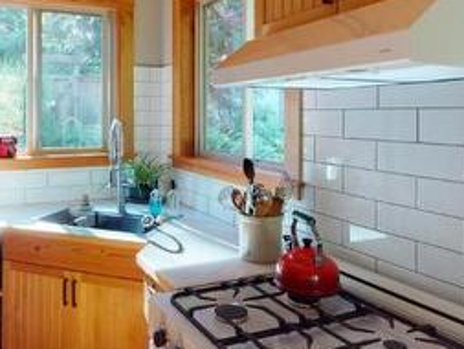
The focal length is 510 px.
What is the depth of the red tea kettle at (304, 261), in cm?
134.7
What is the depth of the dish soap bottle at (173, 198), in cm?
287.7
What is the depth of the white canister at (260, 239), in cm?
180.9
